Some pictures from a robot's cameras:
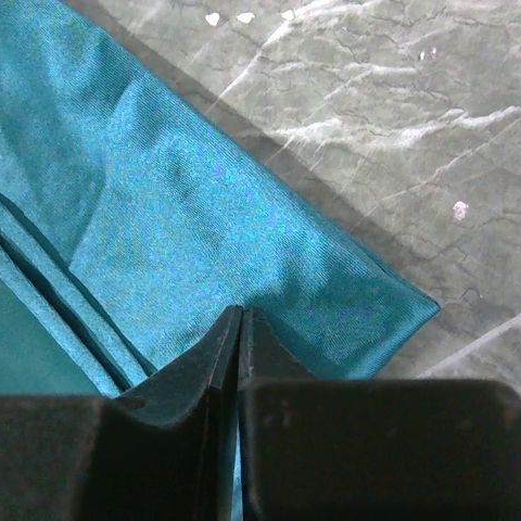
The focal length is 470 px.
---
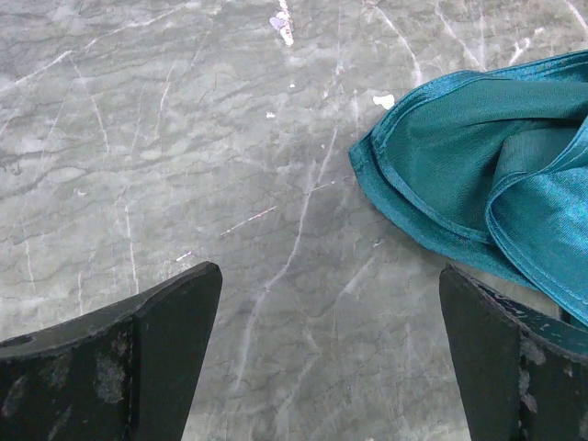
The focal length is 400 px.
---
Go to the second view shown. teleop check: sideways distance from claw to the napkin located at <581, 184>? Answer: Close to 10.6 cm to the right.
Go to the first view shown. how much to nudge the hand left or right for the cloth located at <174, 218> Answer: About 2.3 cm to the left.
